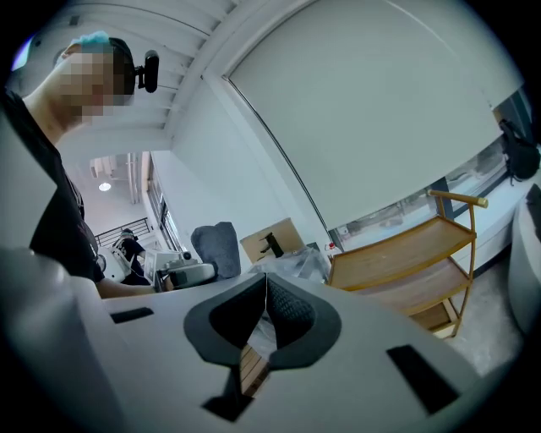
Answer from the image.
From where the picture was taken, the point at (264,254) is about 107.0 centimetres away.
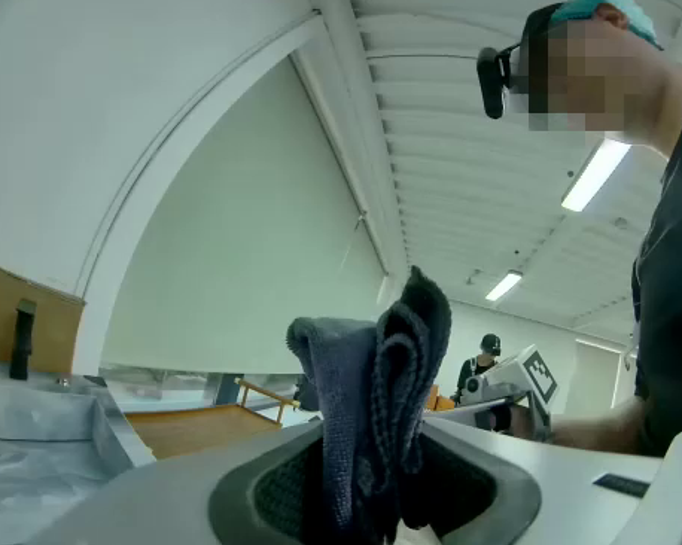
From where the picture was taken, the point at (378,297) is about 402.6 centimetres away.
